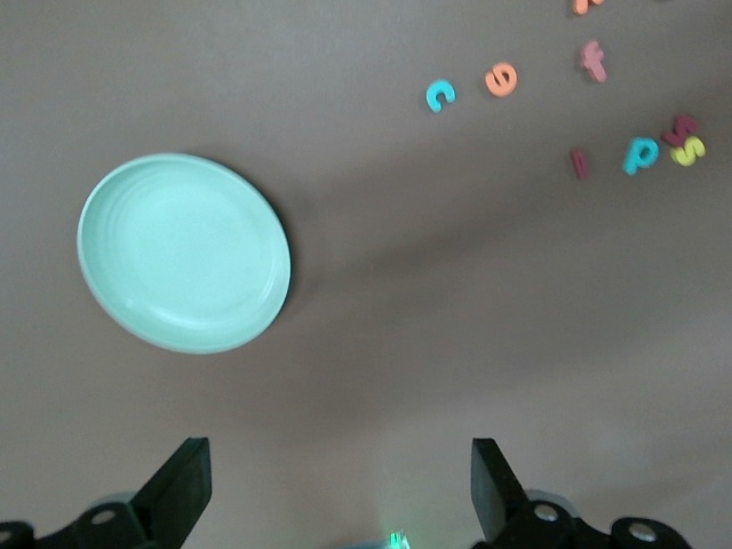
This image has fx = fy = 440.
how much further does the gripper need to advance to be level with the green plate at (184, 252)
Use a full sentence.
Projected onto the approach axis, the distance from the fingertips to the green plate at (184, 252) comes to 272 mm.
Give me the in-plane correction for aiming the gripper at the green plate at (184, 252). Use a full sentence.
To point right at the green plate at (184, 252), I need to shift 170 mm to the left and 65 mm up.
